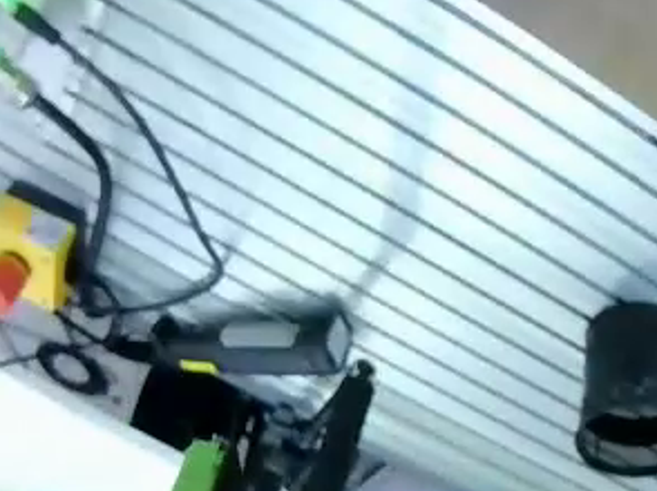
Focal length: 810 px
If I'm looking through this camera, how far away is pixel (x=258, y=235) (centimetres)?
61.2 cm.
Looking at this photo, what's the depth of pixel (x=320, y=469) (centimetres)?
47.8 cm.
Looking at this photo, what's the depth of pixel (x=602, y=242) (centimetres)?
53.2 cm.
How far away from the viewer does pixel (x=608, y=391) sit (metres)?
0.517 m.
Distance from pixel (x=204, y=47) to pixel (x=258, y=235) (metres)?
0.155 m.
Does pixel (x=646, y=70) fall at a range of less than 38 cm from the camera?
Yes.
